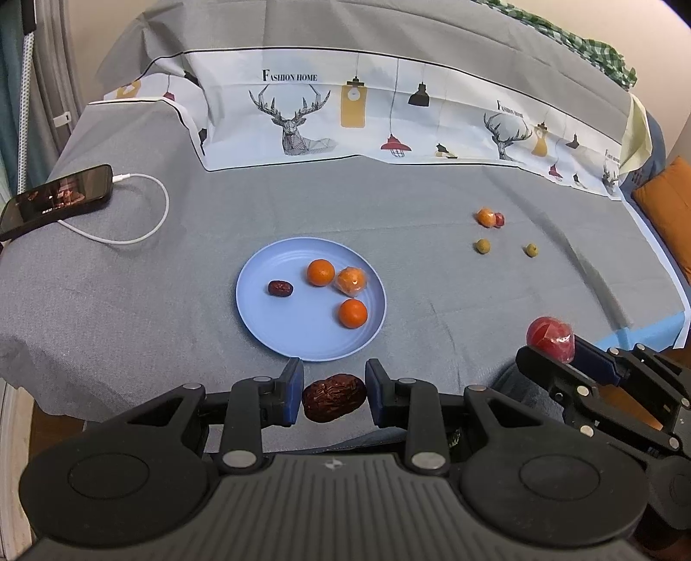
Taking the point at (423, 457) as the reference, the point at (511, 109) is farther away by 0.64 m.
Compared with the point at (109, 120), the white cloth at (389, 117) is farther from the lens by 0.34 m.
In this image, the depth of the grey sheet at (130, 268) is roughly 0.29 m.
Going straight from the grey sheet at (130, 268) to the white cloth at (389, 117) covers 0.67 m.
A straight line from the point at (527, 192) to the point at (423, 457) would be 0.85 m long.
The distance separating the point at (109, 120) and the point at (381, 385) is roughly 0.55 m.
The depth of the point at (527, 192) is 0.70 m.
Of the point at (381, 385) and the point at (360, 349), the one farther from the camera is the point at (360, 349).
